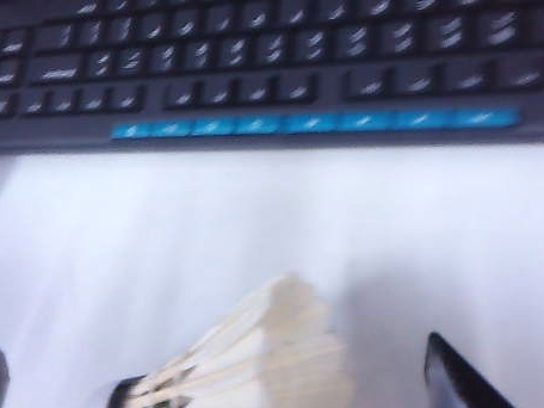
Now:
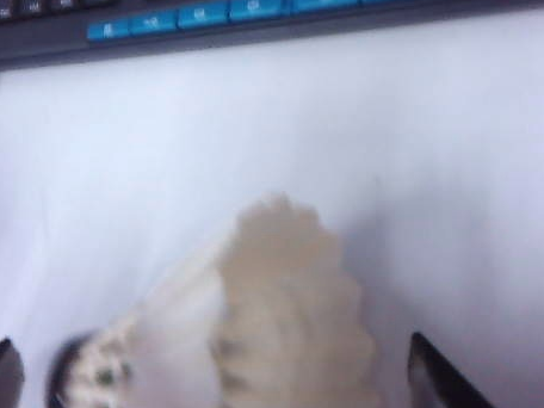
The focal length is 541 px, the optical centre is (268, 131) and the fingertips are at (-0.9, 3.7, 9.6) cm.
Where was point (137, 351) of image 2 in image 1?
[191, 384]
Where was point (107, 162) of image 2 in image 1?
[127, 239]
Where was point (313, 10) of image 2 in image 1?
[303, 132]
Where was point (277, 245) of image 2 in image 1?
[297, 308]
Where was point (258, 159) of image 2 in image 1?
[258, 241]
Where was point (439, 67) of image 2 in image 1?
[396, 180]
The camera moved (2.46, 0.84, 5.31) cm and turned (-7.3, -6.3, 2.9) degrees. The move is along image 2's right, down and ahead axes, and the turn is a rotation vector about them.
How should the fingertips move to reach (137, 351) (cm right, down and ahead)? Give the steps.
In image 1: (191, 384)
Lens distortion: small
Without the rotation = (191, 384) rotated by (7.3, 6.3, -2.9) degrees = (264, 305)
Shift in x = 264 - 137 = 127 px
Pixels from centre = 264 - 268 = -4 px
Depth = (focal length × move right - pixels from centre × move ahead) / shift = (541 × 2.46 - (-4) × 5.31) / 127 = (1330.86 - (-21.24)) / 127 = 1352.1 / 127 = 10.6 cm
Right of the camera = (x - centre x) × depth / focal length = (137 - 268) × 10.6 / 541 = -2.6 cm
Down from the camera = (y - centre y) × depth / focal length = (351 - 131) × 10.6 / 541 = 4.3 cm
Offset = (right, down, depth) - fingertips = (-2.6, 4.3, 10.6) - (-0.9, 3.7, 9.6) = (-1.7, 0.6, 1.0) cm
Would the fingertips close on that exact spot? maybe
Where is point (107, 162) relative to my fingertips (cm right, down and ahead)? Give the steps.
In image 1: (127, 239)
Lens distortion: small
Without the rotation = (127, 239) rotated by (7.3, 6.3, -2.9) degrees = (195, 172)
Shift in x = 195 - 107 = 88 px
Pixels from centre = 195 - 268 = -73 px
Depth = (focal length × move right - pixels from centre × move ahead) / shift = (541 × 2.46 - (-73) × 5.31) / 88 = (1330.86 - (-387.63)) / 88 = 1718.49 / 88 = 19.5 cm
Right of the camera = (x - centre x) × depth / focal length = (107 - 268) × 19.5 / 541 = -5.8 cm
Down from the camera = (y - centre y) × depth / focal length = (162 - 131) × 19.5 / 541 = 1.1 cm
Offset = (right, down, depth) - fingertips = (-5.8, 1.1, 19.5) - (-0.9, 3.7, 9.6) = (-4.9, -2.6, 9.9) cm
Would the fingertips close on that exact spot? no
